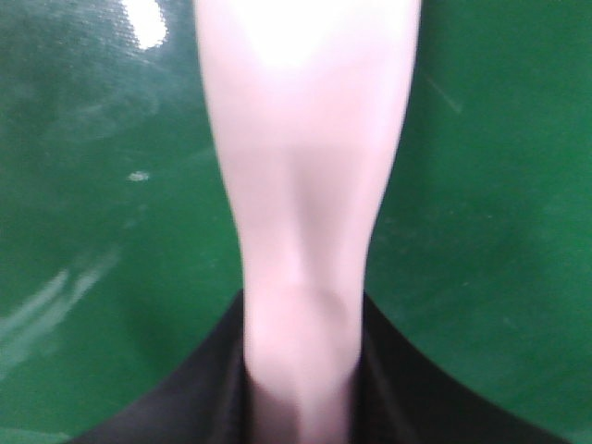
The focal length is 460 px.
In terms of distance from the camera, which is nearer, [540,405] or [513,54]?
[513,54]

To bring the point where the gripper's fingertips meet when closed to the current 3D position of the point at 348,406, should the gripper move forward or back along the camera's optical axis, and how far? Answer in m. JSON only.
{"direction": "back", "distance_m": 0.026}

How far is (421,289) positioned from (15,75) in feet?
0.488

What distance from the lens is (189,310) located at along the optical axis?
0.541ft

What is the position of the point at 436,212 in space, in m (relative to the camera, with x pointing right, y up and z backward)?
(0.048, -0.002, -0.158)

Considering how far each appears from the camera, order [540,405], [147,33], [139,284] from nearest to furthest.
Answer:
1. [147,33]
2. [139,284]
3. [540,405]

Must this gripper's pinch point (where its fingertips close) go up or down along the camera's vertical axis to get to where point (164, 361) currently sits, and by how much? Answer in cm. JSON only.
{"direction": "down", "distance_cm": 2.8}

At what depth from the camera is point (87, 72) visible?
0.136 metres

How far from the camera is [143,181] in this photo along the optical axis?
0.148m

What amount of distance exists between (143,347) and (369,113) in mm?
126

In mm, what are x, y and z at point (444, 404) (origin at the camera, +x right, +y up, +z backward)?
(22, -30, -69)

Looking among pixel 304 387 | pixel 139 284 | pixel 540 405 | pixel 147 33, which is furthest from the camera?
pixel 540 405

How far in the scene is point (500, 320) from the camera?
0.173 m

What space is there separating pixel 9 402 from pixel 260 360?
0.136m

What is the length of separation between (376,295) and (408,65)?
3.50 inches

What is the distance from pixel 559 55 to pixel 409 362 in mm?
114

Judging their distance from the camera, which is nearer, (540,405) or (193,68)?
(193,68)

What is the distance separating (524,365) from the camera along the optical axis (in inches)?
7.06

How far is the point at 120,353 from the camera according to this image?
169 mm

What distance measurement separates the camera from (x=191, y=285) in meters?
0.162

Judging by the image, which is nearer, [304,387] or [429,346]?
[304,387]

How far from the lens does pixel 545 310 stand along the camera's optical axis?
0.564 ft

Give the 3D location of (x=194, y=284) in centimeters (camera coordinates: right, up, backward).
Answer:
(-3.6, -2.8, -16.2)

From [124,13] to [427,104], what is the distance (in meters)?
0.094

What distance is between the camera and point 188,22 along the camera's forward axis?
0.435 feet

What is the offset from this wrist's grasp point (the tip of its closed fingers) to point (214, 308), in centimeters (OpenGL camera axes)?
(-3.0, -0.7, -4.5)

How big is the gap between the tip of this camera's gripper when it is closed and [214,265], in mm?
50
